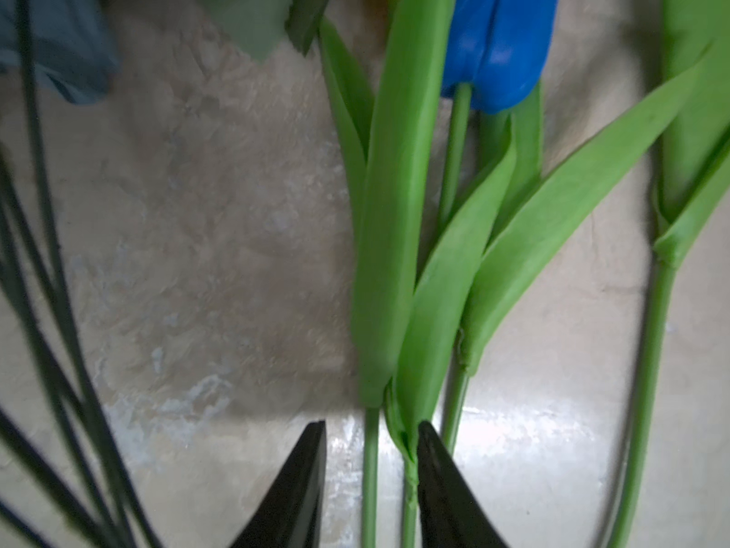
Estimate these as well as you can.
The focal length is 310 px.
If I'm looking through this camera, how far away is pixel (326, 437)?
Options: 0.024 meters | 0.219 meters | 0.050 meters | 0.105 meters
0.105 meters

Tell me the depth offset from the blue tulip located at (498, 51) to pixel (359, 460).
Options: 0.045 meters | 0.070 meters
0.045 meters

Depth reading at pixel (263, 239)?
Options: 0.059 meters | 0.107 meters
0.107 meters

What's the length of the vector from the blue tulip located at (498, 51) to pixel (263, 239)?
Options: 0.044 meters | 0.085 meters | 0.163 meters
0.085 meters

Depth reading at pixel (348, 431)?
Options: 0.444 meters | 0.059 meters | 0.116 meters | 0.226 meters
0.116 meters

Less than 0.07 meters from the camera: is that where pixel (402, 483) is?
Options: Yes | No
No

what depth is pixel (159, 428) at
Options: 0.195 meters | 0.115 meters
0.115 meters

